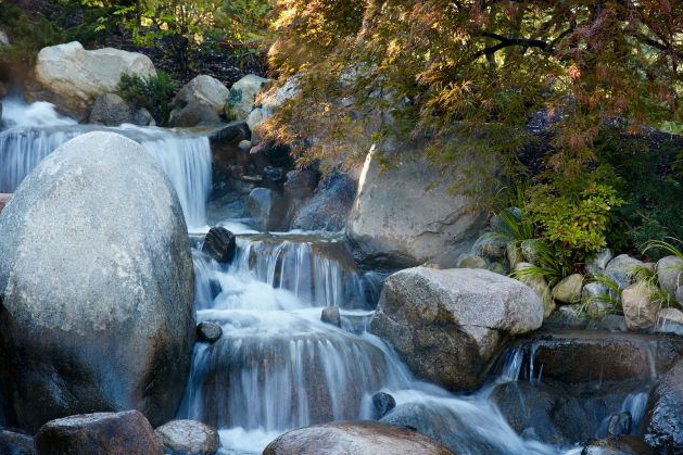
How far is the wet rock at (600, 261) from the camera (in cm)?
787.5
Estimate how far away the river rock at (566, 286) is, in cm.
771.5
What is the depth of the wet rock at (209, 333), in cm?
675.0
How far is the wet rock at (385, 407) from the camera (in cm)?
647.3
